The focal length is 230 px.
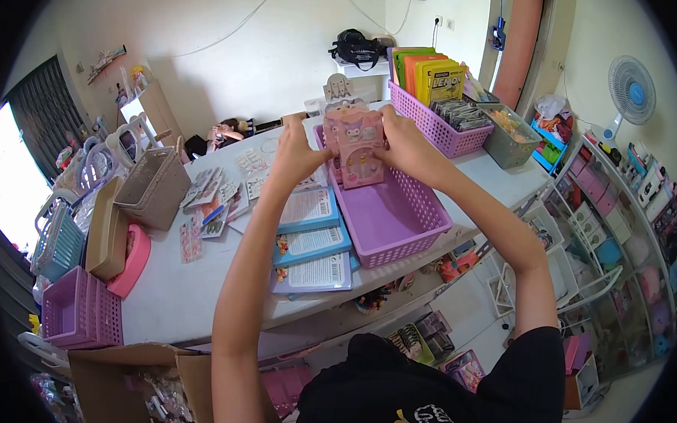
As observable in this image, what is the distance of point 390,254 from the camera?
27.2cm

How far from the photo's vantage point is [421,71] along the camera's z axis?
0.359 m

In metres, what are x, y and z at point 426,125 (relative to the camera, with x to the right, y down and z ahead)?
(0.178, -0.173, 0.425)

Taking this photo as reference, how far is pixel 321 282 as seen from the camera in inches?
10.48

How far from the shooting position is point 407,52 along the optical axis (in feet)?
1.268

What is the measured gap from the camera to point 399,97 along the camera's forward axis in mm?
471

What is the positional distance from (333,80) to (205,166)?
31.7 centimetres

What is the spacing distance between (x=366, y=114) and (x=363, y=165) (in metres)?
0.079

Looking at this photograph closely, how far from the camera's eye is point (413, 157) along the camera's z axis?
24.7cm

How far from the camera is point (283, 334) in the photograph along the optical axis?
0.643 meters

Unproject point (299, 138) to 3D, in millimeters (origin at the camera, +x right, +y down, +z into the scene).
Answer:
(-47, -87, 269)

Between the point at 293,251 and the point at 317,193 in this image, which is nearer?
the point at 293,251

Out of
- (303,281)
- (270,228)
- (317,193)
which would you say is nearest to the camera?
(270,228)

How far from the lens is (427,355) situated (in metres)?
1.039

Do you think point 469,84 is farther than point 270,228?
Yes

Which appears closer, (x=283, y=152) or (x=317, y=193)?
(x=283, y=152)

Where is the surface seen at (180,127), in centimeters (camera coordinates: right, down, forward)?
(-165.1, -85.5, 189.5)

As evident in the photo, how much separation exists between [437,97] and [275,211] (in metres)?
0.371

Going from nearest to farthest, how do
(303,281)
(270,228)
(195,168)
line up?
(270,228) → (303,281) → (195,168)

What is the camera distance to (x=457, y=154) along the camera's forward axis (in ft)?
1.312

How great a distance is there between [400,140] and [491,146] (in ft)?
0.949

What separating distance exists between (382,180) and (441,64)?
26.3cm

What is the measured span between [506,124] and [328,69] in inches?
81.67
